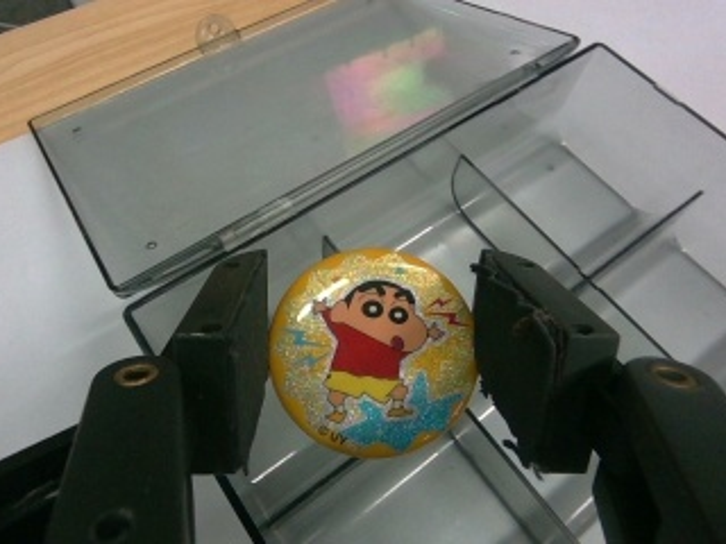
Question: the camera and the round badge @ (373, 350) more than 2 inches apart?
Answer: yes

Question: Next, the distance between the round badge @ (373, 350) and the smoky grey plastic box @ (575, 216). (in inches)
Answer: 5.5 inches

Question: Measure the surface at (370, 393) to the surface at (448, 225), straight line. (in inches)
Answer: roughly 4.5 inches

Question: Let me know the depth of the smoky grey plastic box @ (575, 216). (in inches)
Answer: About 7.8 inches from the camera.

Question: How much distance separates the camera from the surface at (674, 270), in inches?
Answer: Approximately 7.5 inches.

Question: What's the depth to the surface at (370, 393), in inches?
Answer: The depth is 3.4 inches.

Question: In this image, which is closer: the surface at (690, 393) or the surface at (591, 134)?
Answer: The surface at (690, 393), it seems.

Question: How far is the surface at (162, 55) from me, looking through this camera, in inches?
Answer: 9.5 inches, roughly.

